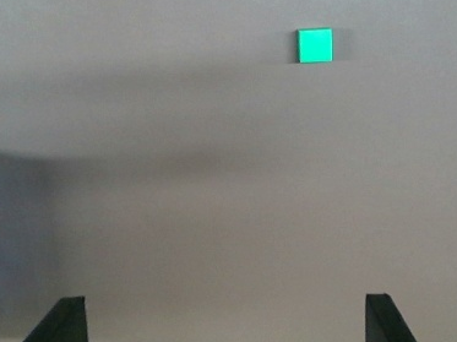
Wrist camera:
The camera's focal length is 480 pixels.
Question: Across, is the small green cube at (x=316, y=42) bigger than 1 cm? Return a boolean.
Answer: True

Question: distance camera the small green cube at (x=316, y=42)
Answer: It's roughly 0.52 m from the lens.

